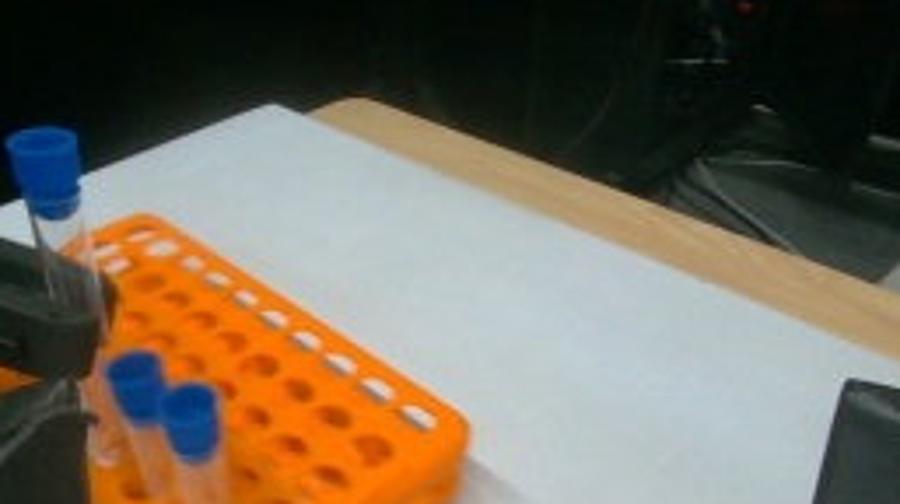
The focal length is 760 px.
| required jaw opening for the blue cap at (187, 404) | 1.4 cm |
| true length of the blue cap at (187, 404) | 2.1 cm |
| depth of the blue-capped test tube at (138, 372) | 21.5 cm |
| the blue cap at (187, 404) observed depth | 20.7 cm |
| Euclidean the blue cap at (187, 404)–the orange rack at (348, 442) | 9.0 cm |
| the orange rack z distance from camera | 28.4 cm |
